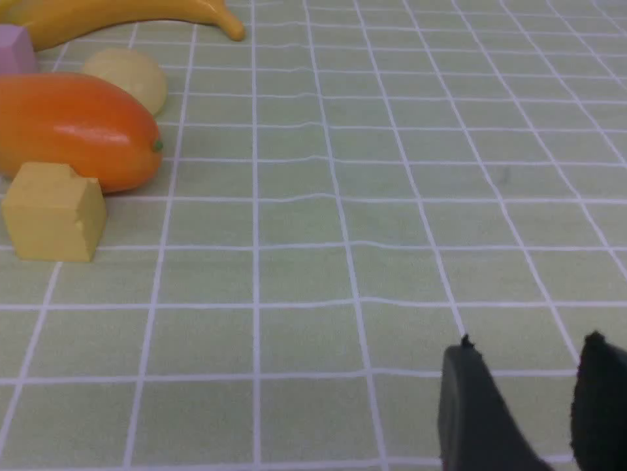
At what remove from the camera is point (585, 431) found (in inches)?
4.25

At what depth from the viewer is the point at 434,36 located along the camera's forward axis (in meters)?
0.503

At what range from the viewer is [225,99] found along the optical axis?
0.411m

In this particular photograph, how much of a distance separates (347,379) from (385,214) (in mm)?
112

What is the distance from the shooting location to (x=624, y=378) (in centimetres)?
9.5

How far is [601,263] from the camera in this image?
12.39 inches

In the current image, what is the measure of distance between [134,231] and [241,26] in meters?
0.240

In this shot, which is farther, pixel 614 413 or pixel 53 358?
pixel 53 358

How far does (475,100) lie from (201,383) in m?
0.294

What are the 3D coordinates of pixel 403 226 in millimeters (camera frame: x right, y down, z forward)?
(49, -5, 324)

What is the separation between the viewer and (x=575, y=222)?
338mm

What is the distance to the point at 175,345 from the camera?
256 millimetres

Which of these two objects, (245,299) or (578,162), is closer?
(245,299)

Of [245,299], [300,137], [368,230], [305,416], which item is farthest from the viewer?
[300,137]

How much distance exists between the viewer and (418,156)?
375 millimetres

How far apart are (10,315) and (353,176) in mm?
198

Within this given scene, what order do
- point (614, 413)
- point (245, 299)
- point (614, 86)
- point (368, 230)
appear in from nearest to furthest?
point (614, 413)
point (245, 299)
point (368, 230)
point (614, 86)

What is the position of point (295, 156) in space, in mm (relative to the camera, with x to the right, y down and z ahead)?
(-11, -49, 366)

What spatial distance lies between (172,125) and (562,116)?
0.268 m

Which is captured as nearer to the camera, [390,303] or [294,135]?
[390,303]

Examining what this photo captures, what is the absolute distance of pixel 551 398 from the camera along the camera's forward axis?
250 mm

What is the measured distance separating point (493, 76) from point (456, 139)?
0.097 metres

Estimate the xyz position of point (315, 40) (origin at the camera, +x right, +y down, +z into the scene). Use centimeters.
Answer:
(0.1, -15.9, 48.6)
